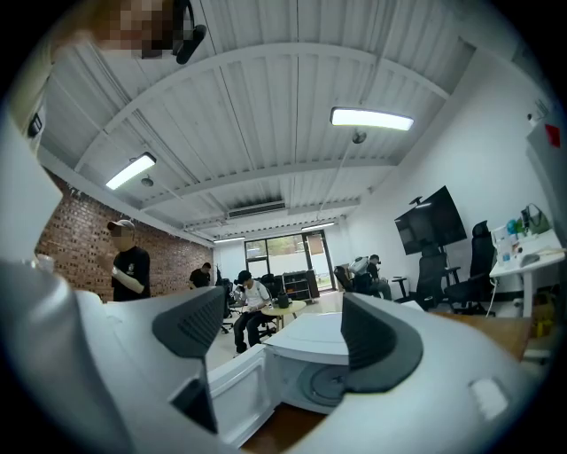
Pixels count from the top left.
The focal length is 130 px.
Seen from the camera, the spot at x=345, y=327 lies at a depth of 6.6 cm.
The estimated depth of the spot at x=369, y=317 from the camera is 4.9 cm.
In camera coordinates, the spot at x=358, y=317 has a depth of 5.7 cm.
The camera is separated from the spot at x=366, y=323 by 5.0 cm.
The camera sees the spot at x=352, y=313 at a depth of 6.3 cm.
